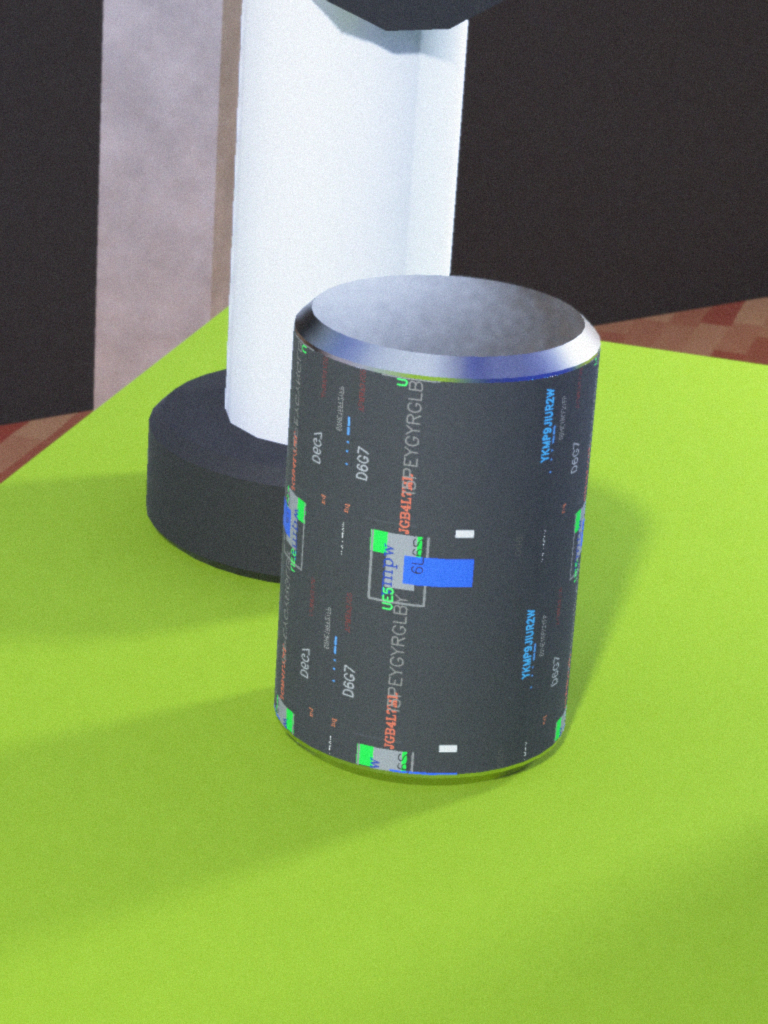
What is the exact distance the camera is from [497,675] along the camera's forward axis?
2.149ft

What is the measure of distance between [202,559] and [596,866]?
0.197 metres

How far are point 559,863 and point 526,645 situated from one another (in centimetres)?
5.5

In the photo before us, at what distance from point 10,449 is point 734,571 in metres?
2.856

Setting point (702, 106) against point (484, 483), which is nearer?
point (484, 483)

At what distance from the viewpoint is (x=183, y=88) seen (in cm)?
294.9

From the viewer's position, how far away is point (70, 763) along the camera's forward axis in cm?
66.5

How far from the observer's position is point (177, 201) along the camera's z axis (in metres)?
2.995

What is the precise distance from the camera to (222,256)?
3.038 meters

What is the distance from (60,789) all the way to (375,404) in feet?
0.394

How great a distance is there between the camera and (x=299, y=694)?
0.670 metres

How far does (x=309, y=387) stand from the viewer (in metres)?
0.645

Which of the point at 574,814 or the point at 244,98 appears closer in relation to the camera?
the point at 574,814

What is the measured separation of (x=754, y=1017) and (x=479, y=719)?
11.4 cm

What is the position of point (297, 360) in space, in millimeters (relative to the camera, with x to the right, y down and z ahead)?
(-21, -36, 650)

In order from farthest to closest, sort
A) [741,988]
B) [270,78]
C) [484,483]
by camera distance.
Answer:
[270,78] → [484,483] → [741,988]

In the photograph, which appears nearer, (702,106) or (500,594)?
(500,594)

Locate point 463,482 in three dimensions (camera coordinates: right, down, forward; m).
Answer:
(0.018, -0.007, 0.633)

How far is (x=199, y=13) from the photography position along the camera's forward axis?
2.915 meters

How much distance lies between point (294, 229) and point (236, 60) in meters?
2.258

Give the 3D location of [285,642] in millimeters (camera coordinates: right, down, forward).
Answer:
(-24, 32, 674)

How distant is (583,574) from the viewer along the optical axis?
2.622 feet

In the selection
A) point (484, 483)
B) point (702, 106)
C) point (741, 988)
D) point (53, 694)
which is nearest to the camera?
point (741, 988)
